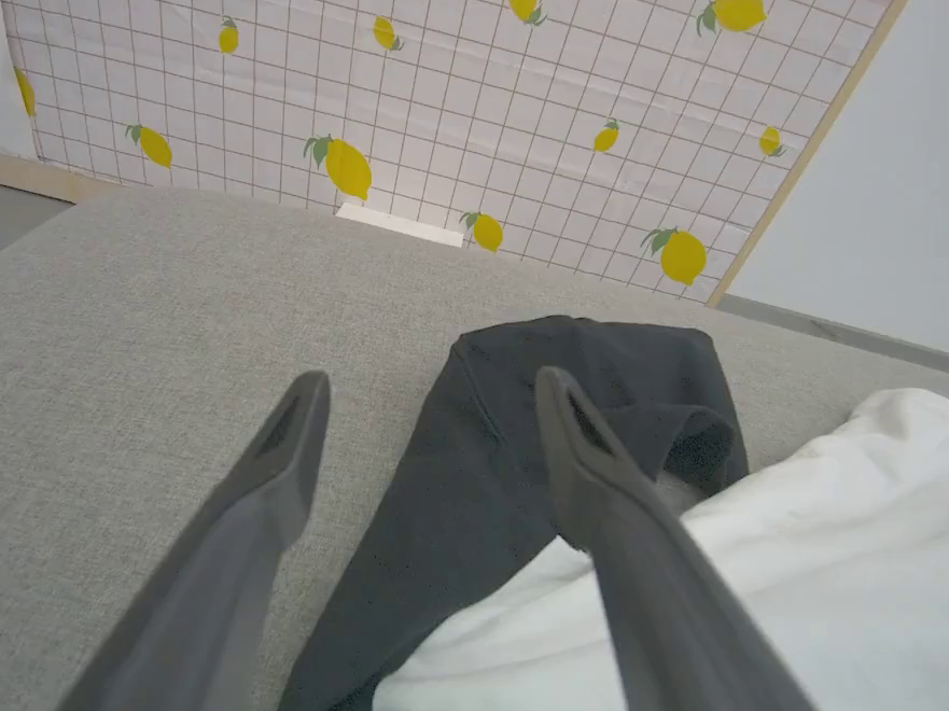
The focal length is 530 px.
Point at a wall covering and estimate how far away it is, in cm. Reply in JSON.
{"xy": [573, 120], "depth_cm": 80.8}
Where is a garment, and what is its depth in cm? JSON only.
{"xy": [459, 529], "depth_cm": 19.4}
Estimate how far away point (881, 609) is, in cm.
19.0
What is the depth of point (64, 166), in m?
0.980
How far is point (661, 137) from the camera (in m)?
0.804
